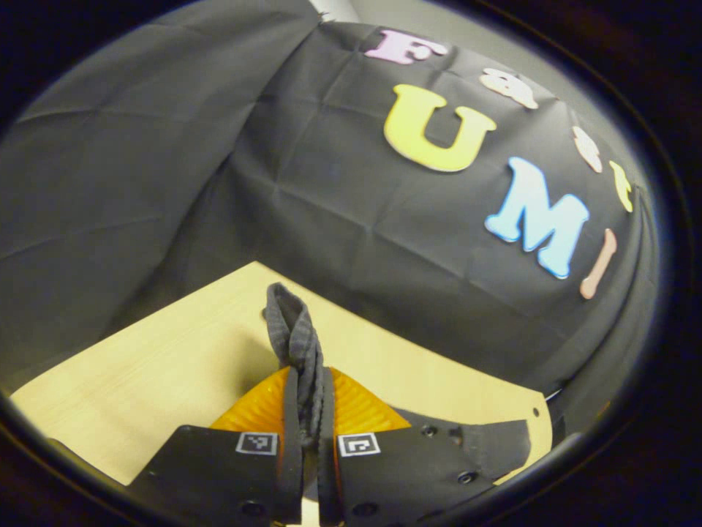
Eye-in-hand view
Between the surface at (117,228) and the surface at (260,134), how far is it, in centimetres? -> 64.4 cm
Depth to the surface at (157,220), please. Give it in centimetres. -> 59.2 cm
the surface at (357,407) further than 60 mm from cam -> yes
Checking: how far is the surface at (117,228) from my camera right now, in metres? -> 0.428 m
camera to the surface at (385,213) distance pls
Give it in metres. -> 0.671 m
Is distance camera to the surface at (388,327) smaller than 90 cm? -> yes
